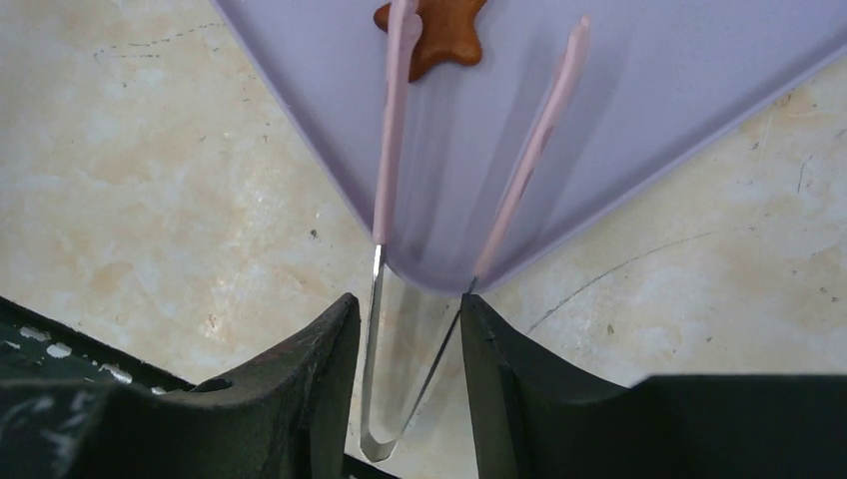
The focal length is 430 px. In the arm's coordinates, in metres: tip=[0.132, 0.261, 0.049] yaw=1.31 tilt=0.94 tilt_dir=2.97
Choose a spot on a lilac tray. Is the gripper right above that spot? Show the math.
Lilac tray: pixel (695, 60)
Spot straight below the gripper: (424, 295)
Error right in the picture ≈ 0.113 m
Error up in the picture ≈ 0.097 m
Picture right, in the arm's axes = (cos(yaw), sin(yaw)) = (cos(1.31), sin(1.31)) = (0.258, 0.966)
Picture up, in the arm's axes = (-sin(yaw), cos(yaw)) = (-0.966, 0.258)
Move = error right × picture right + error up × picture up = 0.113 × (0.258, 0.966) + 0.097 × (-0.966, 0.258) = (-0.065, 0.134) m
New position = tip + move = (0.132, 0.261) + (-0.065, 0.134) = (0.067, 0.395) m
Length of the move = √((-0.065)² + 0.134²) = 0.149 m
Lined up (within 0.02 m)? 0.149 ≥ 0.02, so no
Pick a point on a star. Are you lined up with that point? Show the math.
Star: pixel (448, 44)
Spot straight below the gripper: (424, 295)
Error right in the picture ≈ 0.012 m
Error up in the picture ≈ 0.106 m
Picture right, in the arm's axes = (cos(yaw), sin(yaw)) = (cos(1.31), sin(1.31)) = (0.258, 0.966)
Picture up, in the arm's axes = (-sin(yaw), cos(yaw)) = (-0.966, 0.258)
Move = error right × picture right + error up × picture up = 0.012 × (0.258, 0.966) + 0.106 × (-0.966, 0.258) = (-0.099, 0.039) m
New position = tip + move = (0.132, 0.261) + (-0.099, 0.039) = (0.033, 0.300) m
Length of the move = √((-0.099)² + 0.039²) = 0.106 m
Lined up (within 0.02 m)? 0.106 ≥ 0.02, so no
